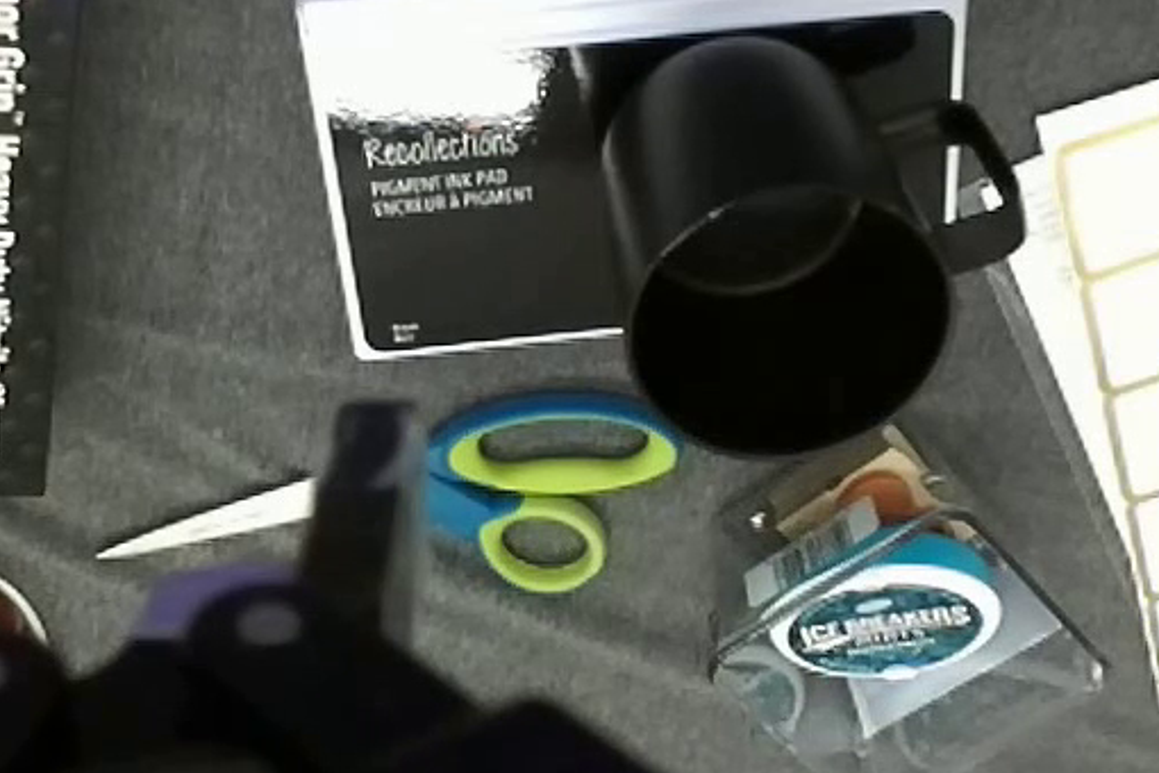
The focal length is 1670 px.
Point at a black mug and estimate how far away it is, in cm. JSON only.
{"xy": [782, 253], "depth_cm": 48.7}
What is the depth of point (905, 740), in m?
0.603
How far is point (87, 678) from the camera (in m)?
0.116
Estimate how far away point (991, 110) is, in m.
0.523
